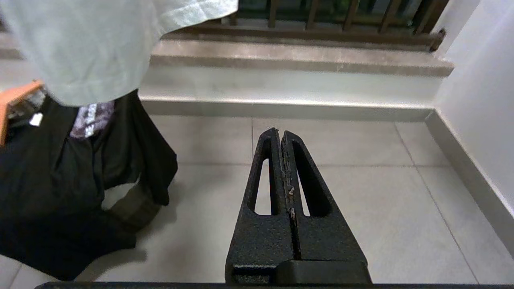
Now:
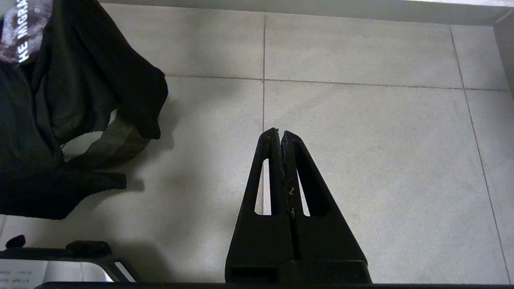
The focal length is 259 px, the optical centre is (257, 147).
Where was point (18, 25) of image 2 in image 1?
[88, 116]
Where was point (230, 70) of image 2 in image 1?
[226, 158]
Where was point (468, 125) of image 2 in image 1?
[427, 194]
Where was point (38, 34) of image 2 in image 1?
[102, 120]
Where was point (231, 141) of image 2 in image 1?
[227, 214]
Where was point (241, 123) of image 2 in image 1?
[236, 198]
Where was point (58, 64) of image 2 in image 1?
[116, 133]
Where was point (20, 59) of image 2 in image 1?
[86, 135]
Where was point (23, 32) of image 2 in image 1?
[91, 120]
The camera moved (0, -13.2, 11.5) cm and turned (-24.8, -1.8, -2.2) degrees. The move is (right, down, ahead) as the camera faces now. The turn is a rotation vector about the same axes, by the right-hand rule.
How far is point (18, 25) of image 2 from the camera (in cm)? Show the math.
In image 1: (88, 116)
Lens distortion: small
Without the rotation = (88, 116) rotated by (24.8, 1.8, 2.2) degrees = (76, -18)
Disparity in x = 76 - 18 = 58 px
Pixels from centre = 76 - 257 = -181 px
Depth = (focal length * move right - pixels from centre * move ahead) / disparity = (259 * 0 - (-181) * 11.5) / 58 = (0 - (-2081.5)) / 58 = 2081.5 / 58 = 35.9 cm
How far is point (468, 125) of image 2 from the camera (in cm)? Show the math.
In image 1: (427, 194)
Lens distortion: small
Without the rotation = (427, 194) rotated by (24.8, 1.8, 2.2) degrees = (441, 87)
Disparity in y = 87 - 125 = -38 px
Pixels from centre = 87 - 147 = -60 px
Depth = (focal length * move down - pixels from centre * move ahead) / disparity = (259 * (-13.2) - (-60) * 11.5) / (-38) = (-3418.8 - (-690)) / (-38) = -2728.8 / (-38) = 71.8 cm
